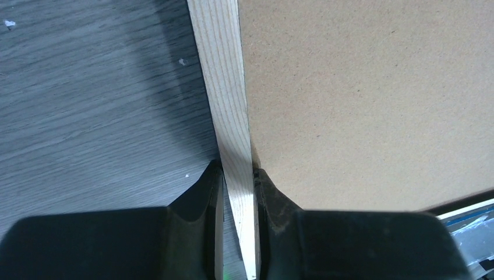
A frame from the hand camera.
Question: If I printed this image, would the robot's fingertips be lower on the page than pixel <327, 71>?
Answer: Yes.

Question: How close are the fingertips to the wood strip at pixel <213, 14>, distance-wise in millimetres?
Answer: Distance from the fingertips to the wood strip at pixel <213, 14>: 86 millimetres.

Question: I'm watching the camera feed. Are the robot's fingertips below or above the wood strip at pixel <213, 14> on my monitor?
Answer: In the picture, the robot's fingertips are below the wood strip at pixel <213, 14>.

